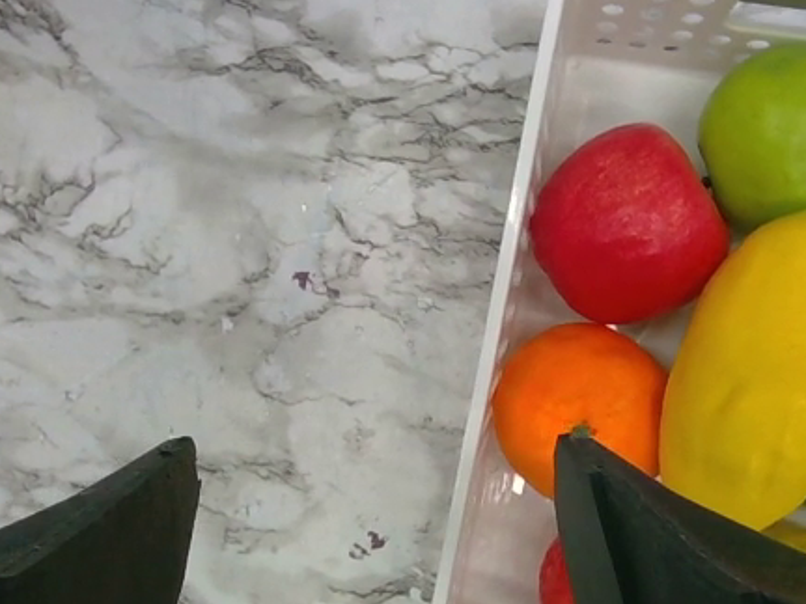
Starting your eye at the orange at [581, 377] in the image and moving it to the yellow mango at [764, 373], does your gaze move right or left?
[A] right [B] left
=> A
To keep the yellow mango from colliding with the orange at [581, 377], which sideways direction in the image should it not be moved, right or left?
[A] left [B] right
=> A
